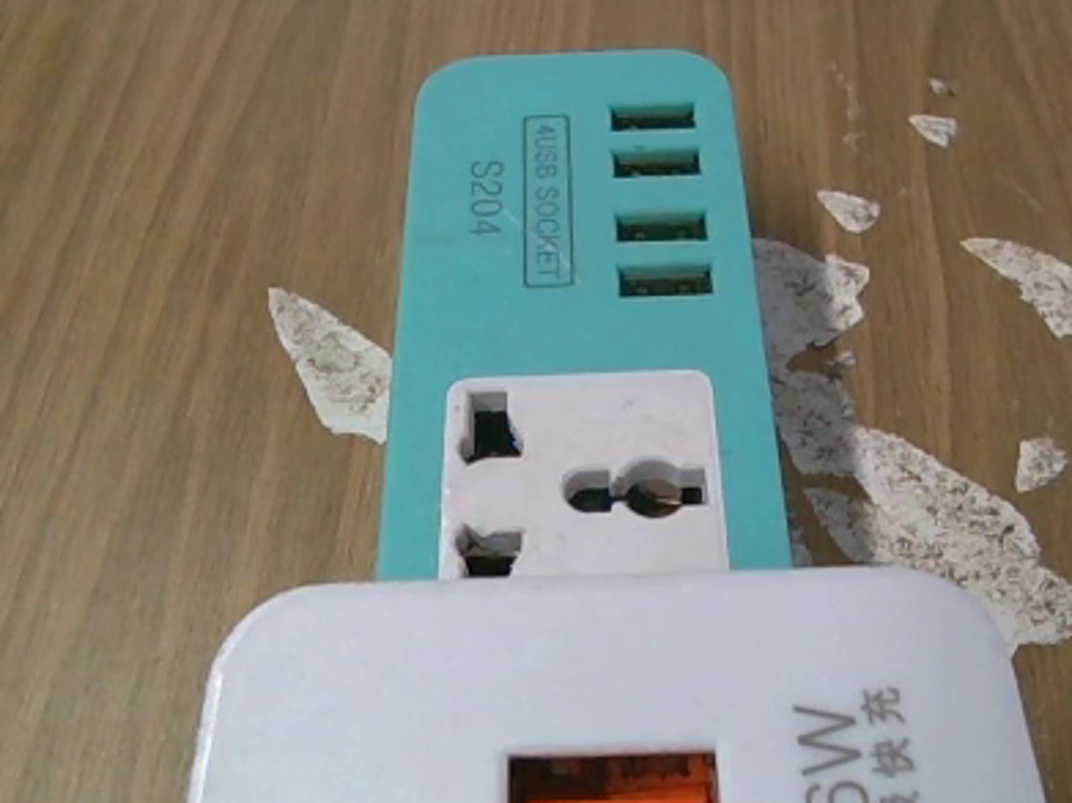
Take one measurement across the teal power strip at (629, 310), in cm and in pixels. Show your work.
Physical size ≈ 4.8 cm
Opposite edges: (398, 319), (757, 306)
Size in pixels = √((757 - 398)² + (319 - 306)²) = 359 px
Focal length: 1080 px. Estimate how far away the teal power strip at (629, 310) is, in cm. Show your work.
Distance from the camera = focal length · physical size / size in pixels = 1080 · 4.8 / 359 = 14.4 cm
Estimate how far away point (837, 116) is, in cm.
20.3
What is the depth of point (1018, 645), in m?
0.15
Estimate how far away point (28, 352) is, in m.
0.18
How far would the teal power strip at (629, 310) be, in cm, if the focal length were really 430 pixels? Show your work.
Distance from the camera = focal length · physical size / size in pixels = 430 · 4.8 / 359 = 5.7 cm
